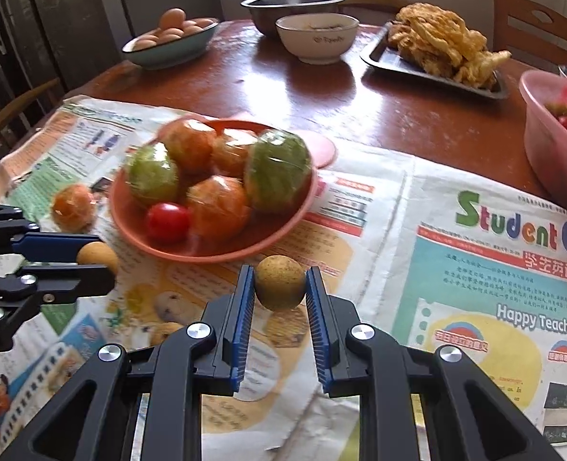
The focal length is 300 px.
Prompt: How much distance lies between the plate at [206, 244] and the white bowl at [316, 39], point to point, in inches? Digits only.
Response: 11.3

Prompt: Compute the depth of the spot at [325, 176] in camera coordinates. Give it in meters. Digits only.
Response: 0.218

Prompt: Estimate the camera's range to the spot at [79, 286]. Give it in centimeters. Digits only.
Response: 11.9

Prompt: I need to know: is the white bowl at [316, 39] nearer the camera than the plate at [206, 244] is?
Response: no

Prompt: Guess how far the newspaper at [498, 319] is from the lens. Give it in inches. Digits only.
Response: 5.4

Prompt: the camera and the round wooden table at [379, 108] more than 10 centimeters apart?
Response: yes

